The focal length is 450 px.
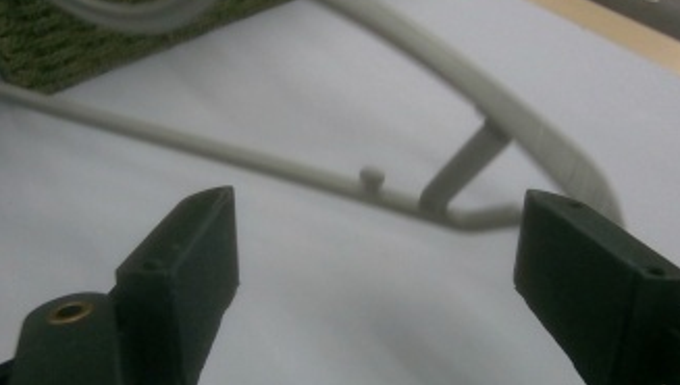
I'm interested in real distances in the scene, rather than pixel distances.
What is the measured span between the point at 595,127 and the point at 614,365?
29.4 cm

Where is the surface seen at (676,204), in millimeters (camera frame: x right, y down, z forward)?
(209, 8, 281)

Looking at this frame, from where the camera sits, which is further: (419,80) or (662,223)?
(419,80)

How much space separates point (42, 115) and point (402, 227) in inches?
10.11

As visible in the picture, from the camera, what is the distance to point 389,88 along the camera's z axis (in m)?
0.34

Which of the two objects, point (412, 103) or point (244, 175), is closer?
point (244, 175)

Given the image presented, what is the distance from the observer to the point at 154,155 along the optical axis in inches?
11.41

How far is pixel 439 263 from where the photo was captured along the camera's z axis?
0.818 feet

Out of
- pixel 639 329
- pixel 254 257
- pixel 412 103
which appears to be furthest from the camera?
pixel 412 103

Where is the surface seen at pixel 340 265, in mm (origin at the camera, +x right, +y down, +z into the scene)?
(0, 39, 246)

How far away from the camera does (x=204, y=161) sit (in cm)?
28.9

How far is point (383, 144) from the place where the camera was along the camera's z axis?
305 mm

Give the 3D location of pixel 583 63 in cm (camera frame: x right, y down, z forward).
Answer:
(20.1, -10.7, 37.2)

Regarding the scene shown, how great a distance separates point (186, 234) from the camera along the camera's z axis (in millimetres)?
79

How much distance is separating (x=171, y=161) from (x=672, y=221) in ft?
1.02

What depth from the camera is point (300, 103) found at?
32.7cm

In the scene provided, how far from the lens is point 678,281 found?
0.07m

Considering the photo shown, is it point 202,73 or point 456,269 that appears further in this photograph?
point 202,73

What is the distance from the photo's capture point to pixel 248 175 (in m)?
0.28

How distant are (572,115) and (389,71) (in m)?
0.14

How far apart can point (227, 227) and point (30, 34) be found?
287 mm

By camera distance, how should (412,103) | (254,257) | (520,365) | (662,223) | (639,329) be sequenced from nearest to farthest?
1. (639,329)
2. (520,365)
3. (254,257)
4. (662,223)
5. (412,103)

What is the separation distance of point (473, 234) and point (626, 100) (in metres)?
0.19
